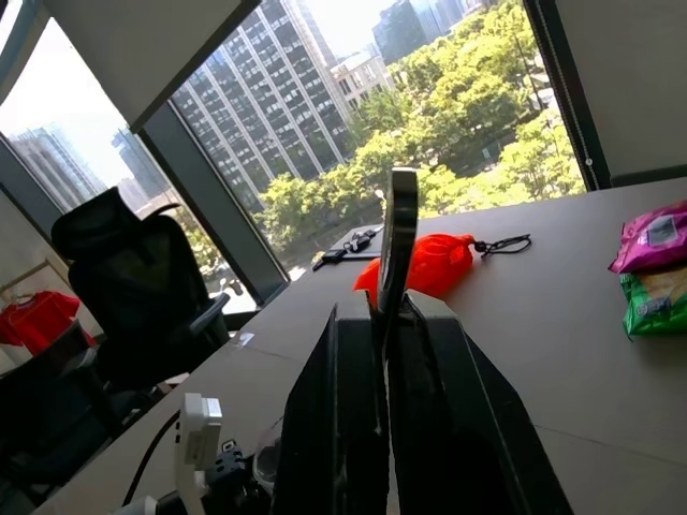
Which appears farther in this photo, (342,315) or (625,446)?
(625,446)

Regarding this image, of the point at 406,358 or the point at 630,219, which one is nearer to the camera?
the point at 406,358

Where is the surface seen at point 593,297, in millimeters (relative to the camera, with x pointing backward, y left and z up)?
(-408, -240, -24)

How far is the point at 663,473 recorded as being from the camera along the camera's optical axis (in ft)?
0.859

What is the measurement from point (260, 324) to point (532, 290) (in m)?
0.500

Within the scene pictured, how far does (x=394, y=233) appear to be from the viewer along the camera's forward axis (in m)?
0.070

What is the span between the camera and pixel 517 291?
47.8cm

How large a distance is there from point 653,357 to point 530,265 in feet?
0.642

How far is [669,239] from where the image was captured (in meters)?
0.361

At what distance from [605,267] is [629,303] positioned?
0.074 meters

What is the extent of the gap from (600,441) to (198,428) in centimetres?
27.9

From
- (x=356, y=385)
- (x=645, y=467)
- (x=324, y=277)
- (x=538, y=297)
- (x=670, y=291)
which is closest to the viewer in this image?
(x=356, y=385)

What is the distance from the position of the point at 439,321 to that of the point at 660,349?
0.343 meters

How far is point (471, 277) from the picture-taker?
549mm

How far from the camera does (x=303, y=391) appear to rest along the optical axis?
0.068 meters

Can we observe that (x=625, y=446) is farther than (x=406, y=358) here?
Yes

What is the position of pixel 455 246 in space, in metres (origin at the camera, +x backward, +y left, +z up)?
(-0.553, -0.148, 0.033)

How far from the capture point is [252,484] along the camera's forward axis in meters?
0.308

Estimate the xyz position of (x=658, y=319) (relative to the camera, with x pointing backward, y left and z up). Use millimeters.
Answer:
(-329, -243, -35)

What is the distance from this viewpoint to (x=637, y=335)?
1.115 feet

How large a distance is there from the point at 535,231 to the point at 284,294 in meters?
0.481

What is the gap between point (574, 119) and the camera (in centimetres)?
67.1

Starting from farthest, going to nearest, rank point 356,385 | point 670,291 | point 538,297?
1. point 538,297
2. point 670,291
3. point 356,385
